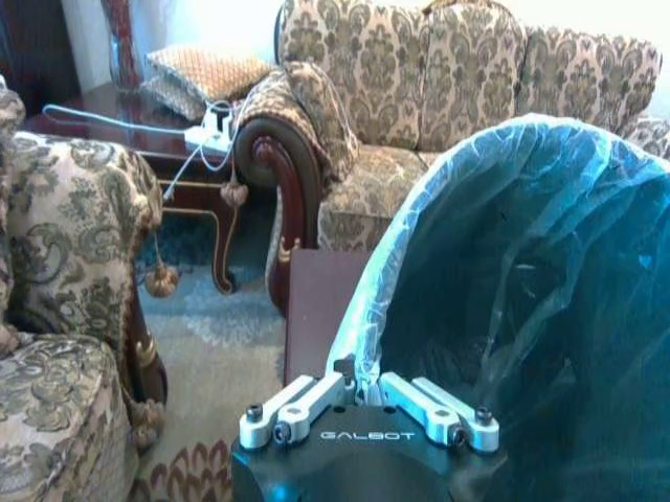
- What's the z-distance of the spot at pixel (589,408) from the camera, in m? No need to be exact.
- Its depth is about 0.26 m.
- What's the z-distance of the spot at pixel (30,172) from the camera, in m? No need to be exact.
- Its depth is about 0.70 m.
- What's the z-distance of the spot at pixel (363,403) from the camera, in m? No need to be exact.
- Its depth is about 0.15 m.
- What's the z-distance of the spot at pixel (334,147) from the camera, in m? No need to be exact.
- Its depth is about 1.37 m.
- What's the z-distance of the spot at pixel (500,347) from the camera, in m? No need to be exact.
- Its depth is about 0.29 m.
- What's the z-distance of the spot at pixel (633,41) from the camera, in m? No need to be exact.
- Its depth is about 1.75 m.
